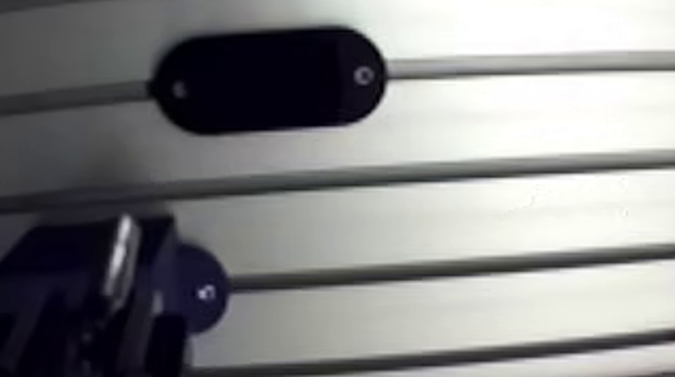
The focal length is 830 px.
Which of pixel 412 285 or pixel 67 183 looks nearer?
pixel 67 183

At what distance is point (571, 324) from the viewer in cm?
41.9

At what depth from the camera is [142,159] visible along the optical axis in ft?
1.251

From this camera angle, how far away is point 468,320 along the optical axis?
0.414 meters

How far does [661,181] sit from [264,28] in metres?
0.213

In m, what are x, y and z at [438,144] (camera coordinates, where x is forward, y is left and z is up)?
(0.388, -0.048, 0.021)

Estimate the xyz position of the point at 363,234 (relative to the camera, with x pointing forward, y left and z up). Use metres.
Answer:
(0.398, -0.012, -0.022)

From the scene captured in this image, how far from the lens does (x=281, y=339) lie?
16.17 inches

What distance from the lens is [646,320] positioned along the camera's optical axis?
42.1cm

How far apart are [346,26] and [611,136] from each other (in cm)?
14.2

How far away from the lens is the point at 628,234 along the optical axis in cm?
40.7

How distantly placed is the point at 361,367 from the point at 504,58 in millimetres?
173

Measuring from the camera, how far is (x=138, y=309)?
16.5 cm

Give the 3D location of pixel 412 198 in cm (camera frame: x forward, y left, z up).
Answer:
(39.5, -3.6, -0.5)

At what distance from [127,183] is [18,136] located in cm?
5.9

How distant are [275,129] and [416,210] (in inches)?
3.16

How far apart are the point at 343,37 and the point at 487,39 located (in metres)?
0.069

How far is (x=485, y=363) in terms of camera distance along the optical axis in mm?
423

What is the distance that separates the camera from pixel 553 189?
39.8 centimetres

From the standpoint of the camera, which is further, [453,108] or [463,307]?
[463,307]

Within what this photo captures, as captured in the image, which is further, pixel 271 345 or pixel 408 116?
pixel 271 345
